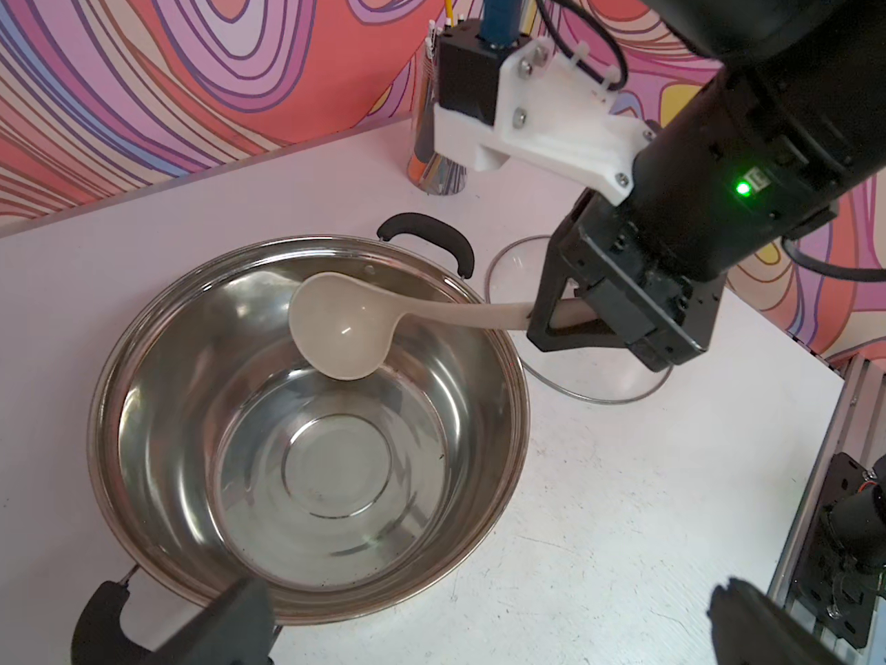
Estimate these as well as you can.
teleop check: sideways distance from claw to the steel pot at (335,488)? 128 millimetres to the left
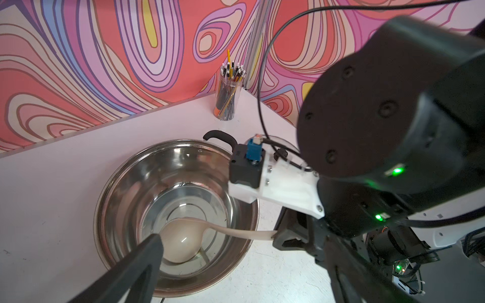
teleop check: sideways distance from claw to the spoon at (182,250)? 124 millimetres to the left
